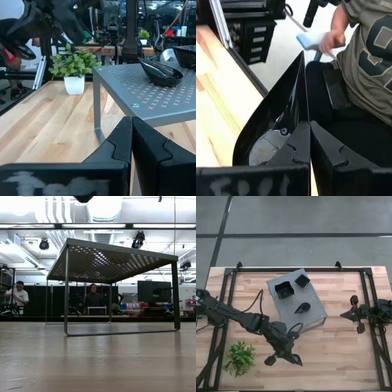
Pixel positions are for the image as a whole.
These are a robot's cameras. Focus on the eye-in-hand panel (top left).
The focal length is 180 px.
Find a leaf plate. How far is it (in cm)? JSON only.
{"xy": [161, 71], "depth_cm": 26.3}
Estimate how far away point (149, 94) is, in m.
0.229
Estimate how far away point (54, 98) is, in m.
0.599
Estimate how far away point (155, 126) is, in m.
0.180
